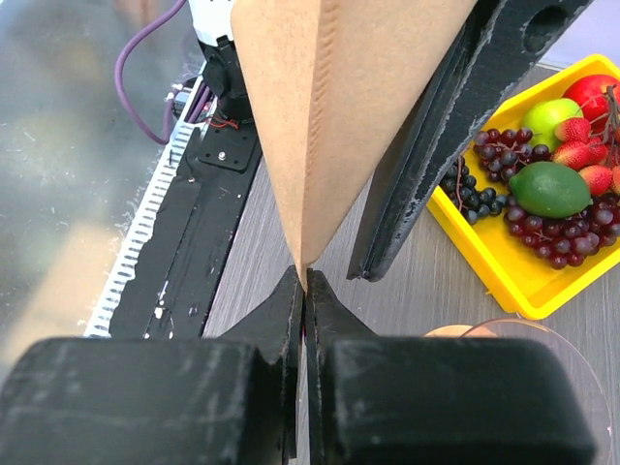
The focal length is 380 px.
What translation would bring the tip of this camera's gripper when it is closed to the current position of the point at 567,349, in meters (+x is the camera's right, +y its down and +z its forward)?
(0.173, 0.060, 0.100)

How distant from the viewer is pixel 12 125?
1.698ft

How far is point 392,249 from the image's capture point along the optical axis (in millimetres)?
115

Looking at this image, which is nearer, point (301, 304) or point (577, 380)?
point (301, 304)

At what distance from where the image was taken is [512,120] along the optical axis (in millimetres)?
545

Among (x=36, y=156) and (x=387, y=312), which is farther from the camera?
(x=36, y=156)

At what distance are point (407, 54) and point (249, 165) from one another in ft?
1.483

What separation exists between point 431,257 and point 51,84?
1.936 feet

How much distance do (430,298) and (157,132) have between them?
0.432 metres

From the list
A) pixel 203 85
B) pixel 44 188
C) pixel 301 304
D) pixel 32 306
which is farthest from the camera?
pixel 203 85

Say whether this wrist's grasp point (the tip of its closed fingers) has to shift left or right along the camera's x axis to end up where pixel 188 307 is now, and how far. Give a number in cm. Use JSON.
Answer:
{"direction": "left", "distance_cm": 14.4}

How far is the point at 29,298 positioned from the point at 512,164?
623mm

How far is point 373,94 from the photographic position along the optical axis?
88 millimetres

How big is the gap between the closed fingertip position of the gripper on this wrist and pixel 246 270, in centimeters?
33.3

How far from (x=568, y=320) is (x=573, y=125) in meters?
0.249

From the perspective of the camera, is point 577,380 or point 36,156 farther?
point 36,156

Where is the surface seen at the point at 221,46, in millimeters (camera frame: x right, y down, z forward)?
(-95, -196, 397)

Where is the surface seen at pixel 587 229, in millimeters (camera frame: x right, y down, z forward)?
(344, -4, 467)

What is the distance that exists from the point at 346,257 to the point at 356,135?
39.8 centimetres

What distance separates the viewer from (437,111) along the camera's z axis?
94mm

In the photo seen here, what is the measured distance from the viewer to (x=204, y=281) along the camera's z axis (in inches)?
18.22

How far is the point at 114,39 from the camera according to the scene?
0.581 meters

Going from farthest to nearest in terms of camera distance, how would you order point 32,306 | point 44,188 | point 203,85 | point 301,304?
point 203,85 → point 44,188 → point 32,306 → point 301,304

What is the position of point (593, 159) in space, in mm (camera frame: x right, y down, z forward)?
(358, -92, 476)

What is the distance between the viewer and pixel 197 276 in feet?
1.522

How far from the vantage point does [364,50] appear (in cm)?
8.2

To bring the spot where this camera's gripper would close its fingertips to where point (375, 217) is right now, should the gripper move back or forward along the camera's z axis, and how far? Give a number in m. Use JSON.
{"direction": "back", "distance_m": 0.035}
